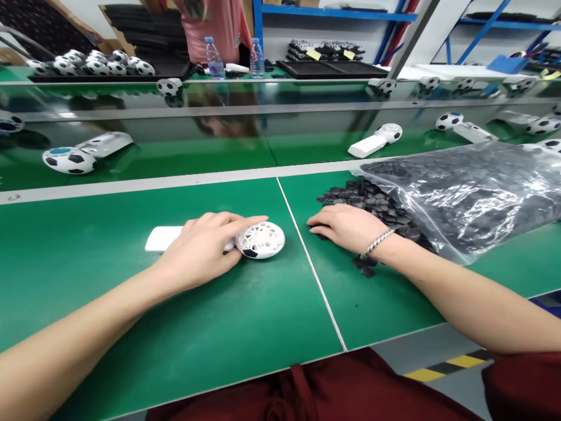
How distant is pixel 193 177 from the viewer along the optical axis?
0.351m

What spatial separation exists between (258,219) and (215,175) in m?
0.185

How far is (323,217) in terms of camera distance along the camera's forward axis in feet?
0.804

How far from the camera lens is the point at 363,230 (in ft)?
0.691

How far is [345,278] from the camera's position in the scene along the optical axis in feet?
0.805

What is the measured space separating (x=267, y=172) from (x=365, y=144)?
0.265m

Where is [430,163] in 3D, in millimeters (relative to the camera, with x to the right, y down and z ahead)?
(273, -114, 319)

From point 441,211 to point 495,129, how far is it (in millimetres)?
758

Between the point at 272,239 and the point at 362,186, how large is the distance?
227 mm

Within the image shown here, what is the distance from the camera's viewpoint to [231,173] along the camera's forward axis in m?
0.357

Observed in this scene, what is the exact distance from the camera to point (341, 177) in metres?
0.379

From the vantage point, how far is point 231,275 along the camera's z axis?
0.247 metres

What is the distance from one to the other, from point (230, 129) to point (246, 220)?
1.315m

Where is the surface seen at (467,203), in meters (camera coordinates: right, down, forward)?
(0.281, -0.014, 0.264)

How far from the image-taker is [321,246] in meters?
0.275

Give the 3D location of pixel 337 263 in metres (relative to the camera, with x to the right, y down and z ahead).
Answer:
(0.082, 0.100, 0.258)

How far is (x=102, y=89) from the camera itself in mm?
728

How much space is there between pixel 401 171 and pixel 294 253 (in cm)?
27.0
